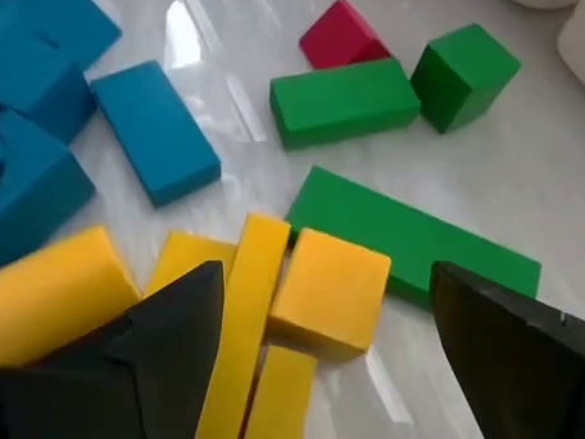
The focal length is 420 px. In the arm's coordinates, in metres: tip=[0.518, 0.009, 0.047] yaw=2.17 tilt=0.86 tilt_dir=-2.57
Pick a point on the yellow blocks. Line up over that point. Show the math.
Yellow blocks: at (318, 292)
Going straight down, the gripper lands at: (320, 294)
Gap right in the image ≈ -0.001 m
Gap up in the image ≈ 0.001 m
Image right, in the arm's axes = (cos(yaw), sin(yaw)) = (cos(2.17), sin(2.17)) = (-0.564, 0.826)
Image up, in the arm's axes = (-sin(yaw), cos(yaw)) = (-0.826, -0.564)
Move = gap right × image right + gap up × image up = -0.001 × (-0.564, 0.826) + 0.001 × (-0.826, -0.564) = (0.000, -0.001) m
Goal = tip + move = (0.518, 0.009) + (0.000, -0.001) = (0.518, 0.008) m
Length of the move = √(0.000² + (-0.001)²) = 0.001 m
Lined up before the move (within 0.02 m)? 0.001 < 0.02, so yes
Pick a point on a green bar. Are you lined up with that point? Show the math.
Green bar: at (416, 239)
Going straight down, the gripper lands at: (320, 294)
Gap right in the image ≈ 0.037 m
Gap up in the image ≈ 0.026 m
Image right, in the arm's axes = (cos(yaw), sin(yaw)) = (cos(2.17), sin(2.17)) = (-0.564, 0.826)
Image up, in the arm's axes = (-sin(yaw), cos(yaw)) = (-0.826, -0.564)
Move = gap right × image right + gap up × image up = 0.037 × (-0.564, 0.826) + 0.026 × (-0.826, -0.564) = (-0.042, 0.016) m
Goal = tip + move = (0.518, 0.009) + (-0.042, 0.016) = (0.476, 0.025) m
Length of the move = √((-0.042)² + 0.016²) = 0.045 m
Lined up (within 0.02 m)? 0.045 ≥ 0.02, so no
